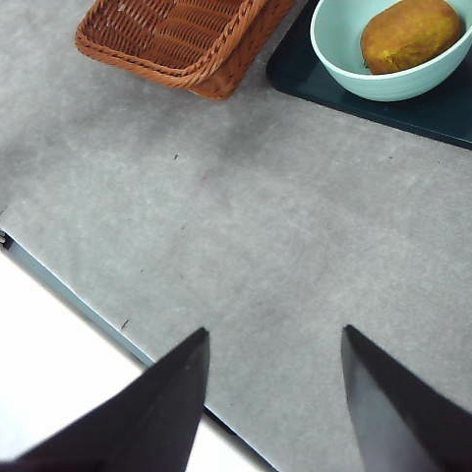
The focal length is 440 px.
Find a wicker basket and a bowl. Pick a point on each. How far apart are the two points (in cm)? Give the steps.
Wicker basket: at (199, 46), depth ≈ 45.3 cm
Bowl: at (338, 20), depth ≈ 35.2 cm
Offset in the image plane ≈ 12.9 cm
Depth offset = 45.3 - 35.2 = 10.1 cm
Distance = sqrt(offset in the image plane^2 + depth offset^2) = sqrt(12.9^2 + 10.1^2) = 16.4 cm
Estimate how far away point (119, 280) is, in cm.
38.4
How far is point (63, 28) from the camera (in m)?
0.576
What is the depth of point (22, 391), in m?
0.372
